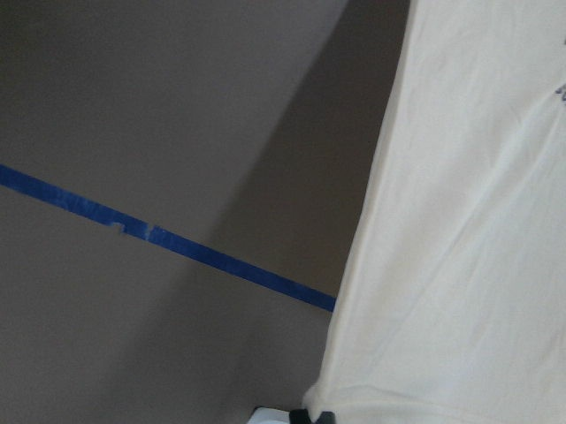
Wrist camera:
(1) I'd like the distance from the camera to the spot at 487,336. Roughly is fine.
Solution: 29 centimeters
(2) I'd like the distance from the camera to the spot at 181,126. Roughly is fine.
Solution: 23 centimeters
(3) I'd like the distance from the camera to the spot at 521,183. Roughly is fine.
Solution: 28 centimeters
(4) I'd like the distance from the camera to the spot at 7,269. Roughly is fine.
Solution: 22 centimeters
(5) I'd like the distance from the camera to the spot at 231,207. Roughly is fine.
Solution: 25 centimeters
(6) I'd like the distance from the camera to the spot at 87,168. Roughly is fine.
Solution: 22 centimeters
